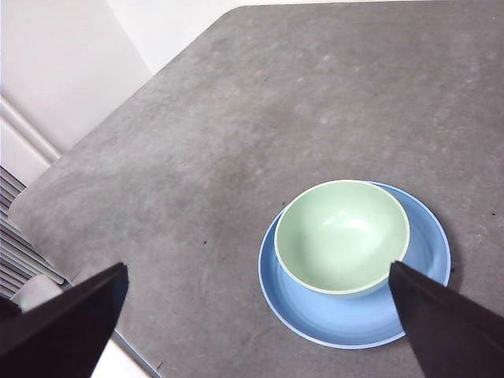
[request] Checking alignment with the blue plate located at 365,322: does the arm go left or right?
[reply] Right.
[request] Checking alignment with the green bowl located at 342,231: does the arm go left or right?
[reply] Right.
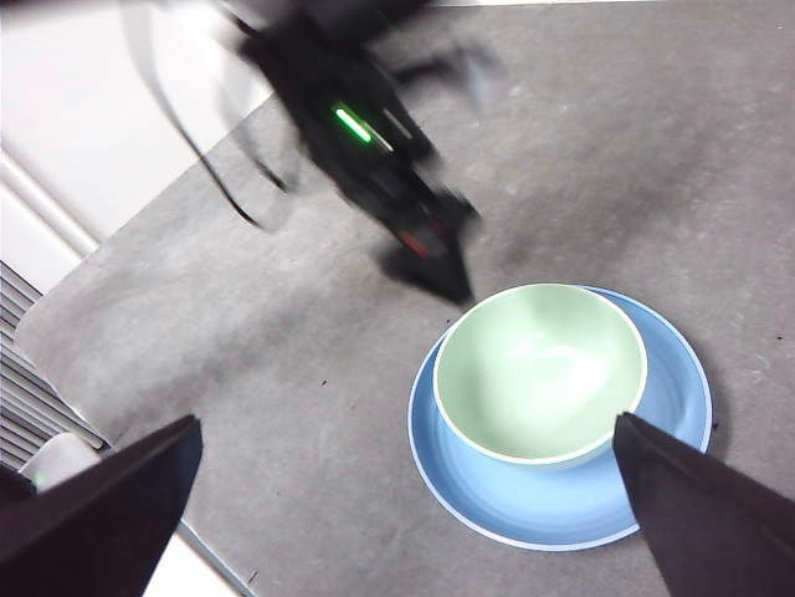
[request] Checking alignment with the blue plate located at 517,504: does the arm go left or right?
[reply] Right.
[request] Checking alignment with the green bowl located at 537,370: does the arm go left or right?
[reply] Right.
